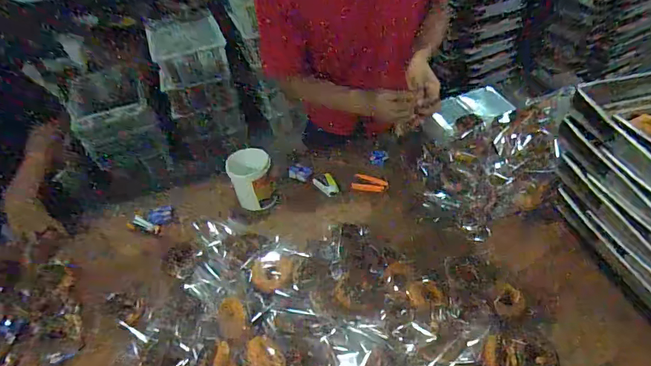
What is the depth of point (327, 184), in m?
1.125
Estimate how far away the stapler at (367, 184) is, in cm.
113.6
